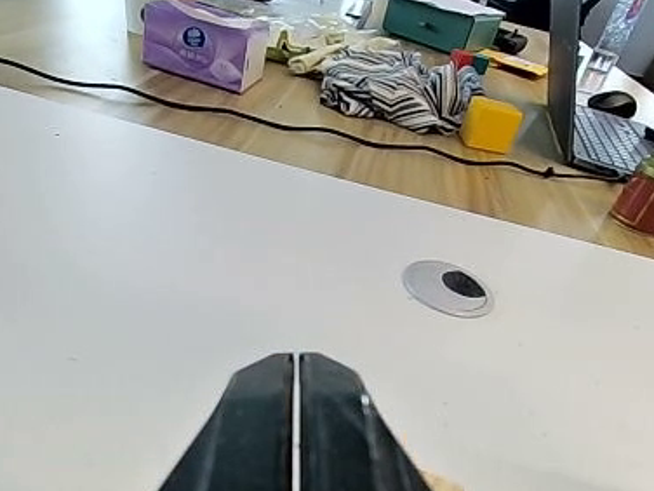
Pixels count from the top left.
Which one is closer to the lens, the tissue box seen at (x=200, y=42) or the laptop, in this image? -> the tissue box
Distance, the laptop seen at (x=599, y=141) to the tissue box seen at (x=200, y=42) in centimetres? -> 51.8 centimeters
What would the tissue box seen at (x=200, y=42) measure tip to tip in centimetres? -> 14.1 centimeters
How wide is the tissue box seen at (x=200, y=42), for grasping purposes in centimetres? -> 7.9 centimeters
